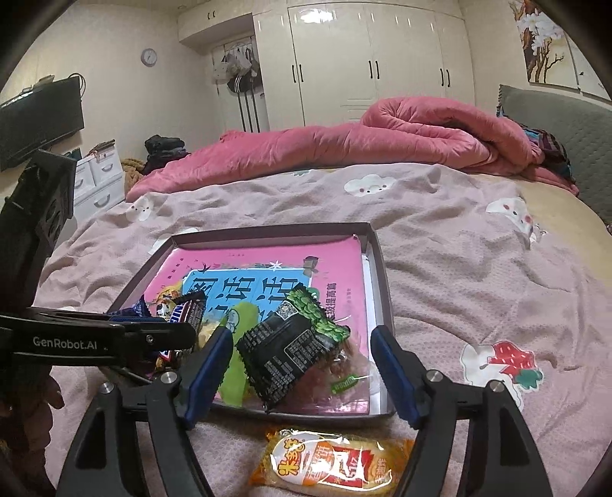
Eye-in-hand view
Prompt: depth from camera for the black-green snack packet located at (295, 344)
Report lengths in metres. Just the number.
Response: 0.130

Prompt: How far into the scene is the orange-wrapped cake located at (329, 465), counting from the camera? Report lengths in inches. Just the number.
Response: 3.8

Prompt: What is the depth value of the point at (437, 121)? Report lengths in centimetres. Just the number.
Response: 63.2

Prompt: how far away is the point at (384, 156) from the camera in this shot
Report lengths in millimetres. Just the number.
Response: 604

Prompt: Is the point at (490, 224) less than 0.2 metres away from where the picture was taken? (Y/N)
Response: N

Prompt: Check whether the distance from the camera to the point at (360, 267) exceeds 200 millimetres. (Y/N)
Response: Y

